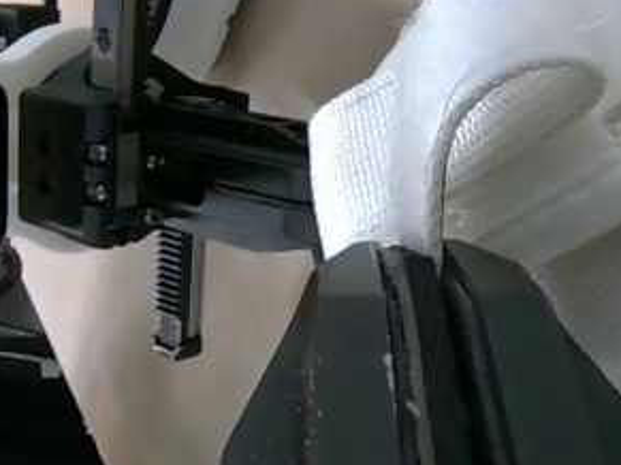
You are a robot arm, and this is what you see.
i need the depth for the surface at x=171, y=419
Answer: The camera sees the surface at x=171, y=419 at a depth of 33.2 centimeters.
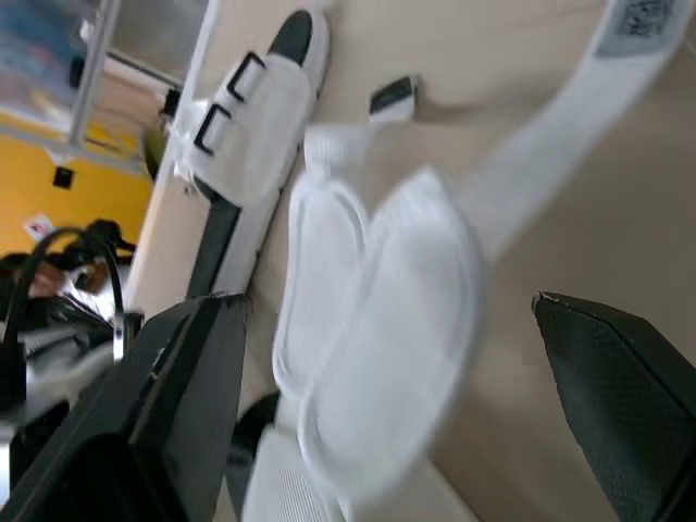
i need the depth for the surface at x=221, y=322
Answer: The camera sees the surface at x=221, y=322 at a depth of 7.9 centimeters.
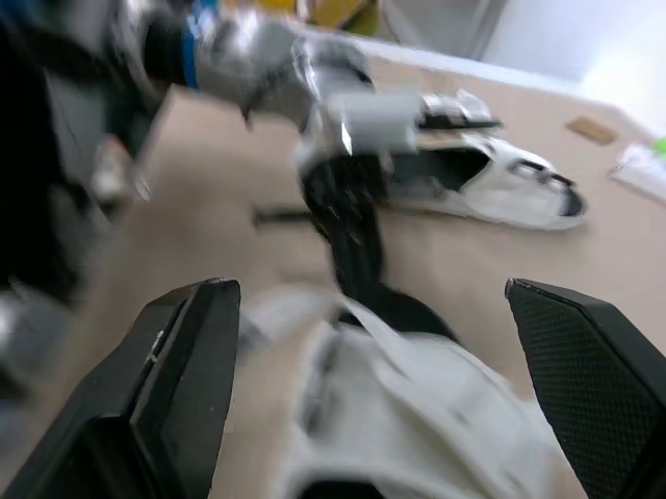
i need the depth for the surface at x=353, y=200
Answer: The camera sees the surface at x=353, y=200 at a depth of 24.9 centimeters.
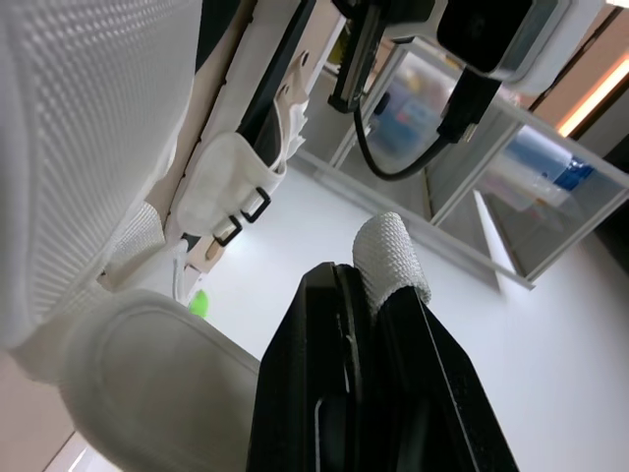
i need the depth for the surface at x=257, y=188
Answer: The camera sees the surface at x=257, y=188 at a depth of 31.7 centimeters.
